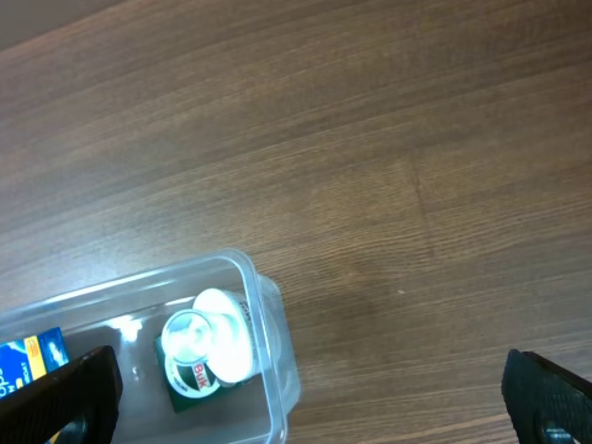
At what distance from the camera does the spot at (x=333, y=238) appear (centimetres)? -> Approximately 35.0 centimeters
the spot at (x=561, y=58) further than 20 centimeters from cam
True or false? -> True
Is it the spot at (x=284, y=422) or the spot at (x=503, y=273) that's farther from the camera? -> The spot at (x=503, y=273)
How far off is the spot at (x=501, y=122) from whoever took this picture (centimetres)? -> Approximately 33.4 centimeters
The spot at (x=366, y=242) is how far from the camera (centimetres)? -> Approximately 34.1 centimeters
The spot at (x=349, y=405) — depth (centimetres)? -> Approximately 31.8 centimeters
